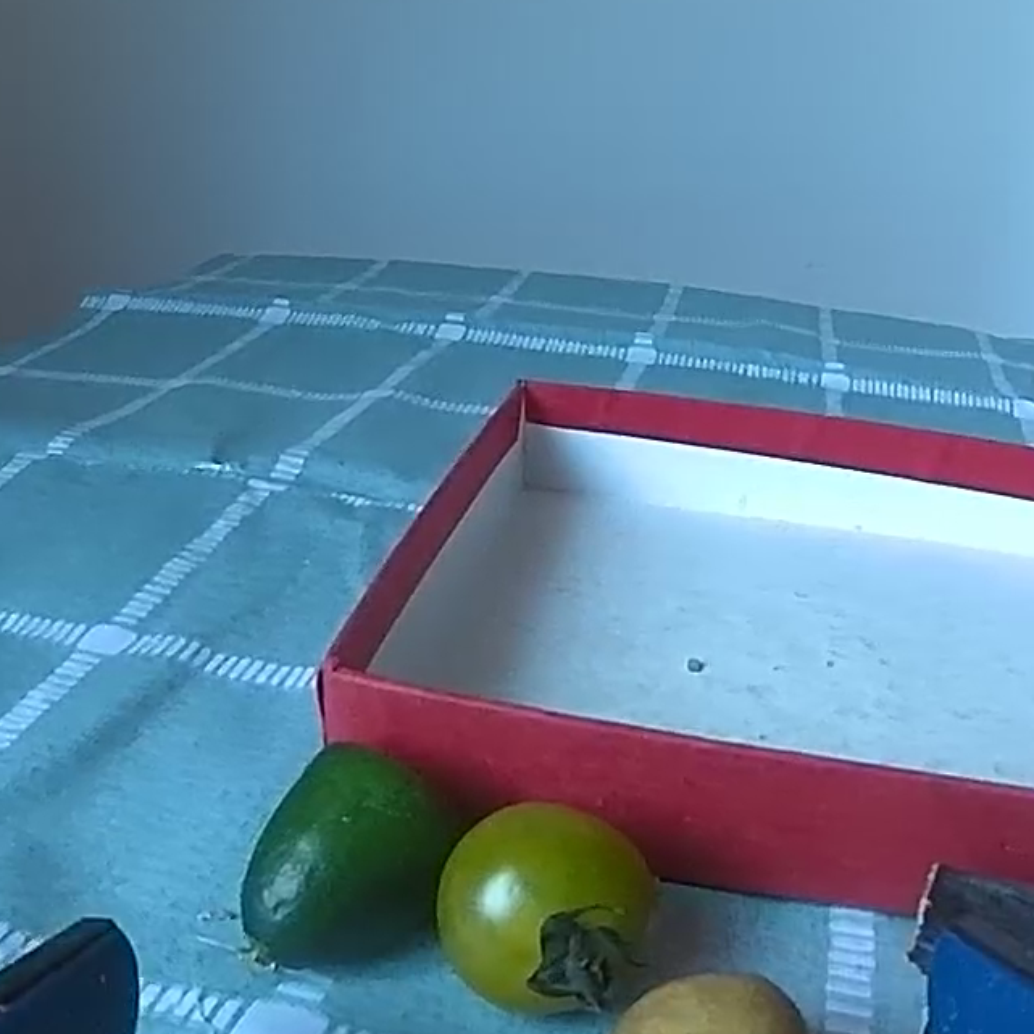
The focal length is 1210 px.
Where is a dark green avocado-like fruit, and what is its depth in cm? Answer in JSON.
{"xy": [358, 836], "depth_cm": 18.7}
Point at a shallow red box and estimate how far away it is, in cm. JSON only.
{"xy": [833, 660], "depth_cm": 28.8}
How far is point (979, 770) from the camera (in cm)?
25.2
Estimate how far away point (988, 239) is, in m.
0.861
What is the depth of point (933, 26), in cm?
78.4
